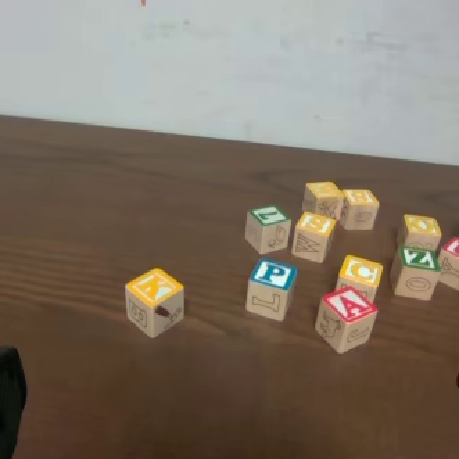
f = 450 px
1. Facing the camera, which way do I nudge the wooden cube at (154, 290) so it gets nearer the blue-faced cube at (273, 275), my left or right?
Left
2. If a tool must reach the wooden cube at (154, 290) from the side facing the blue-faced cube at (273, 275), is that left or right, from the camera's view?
Right
